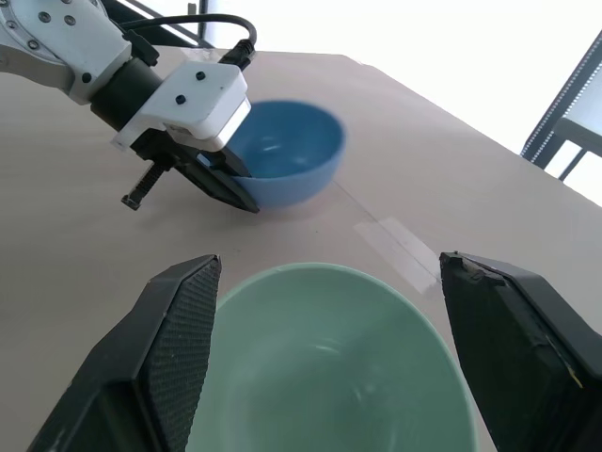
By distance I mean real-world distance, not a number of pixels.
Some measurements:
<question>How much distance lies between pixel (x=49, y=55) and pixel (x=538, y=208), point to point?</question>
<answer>approx 56.3 centimeters</answer>
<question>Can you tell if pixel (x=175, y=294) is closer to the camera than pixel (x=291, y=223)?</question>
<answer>Yes.</answer>
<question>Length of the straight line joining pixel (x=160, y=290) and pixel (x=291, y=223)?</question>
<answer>Somewhere around 27.0 centimeters.</answer>
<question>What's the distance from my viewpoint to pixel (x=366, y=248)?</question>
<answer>Approximately 34.7 centimeters.</answer>
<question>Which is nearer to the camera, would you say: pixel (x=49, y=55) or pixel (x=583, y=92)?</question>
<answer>Pixel (x=49, y=55) is closer.</answer>
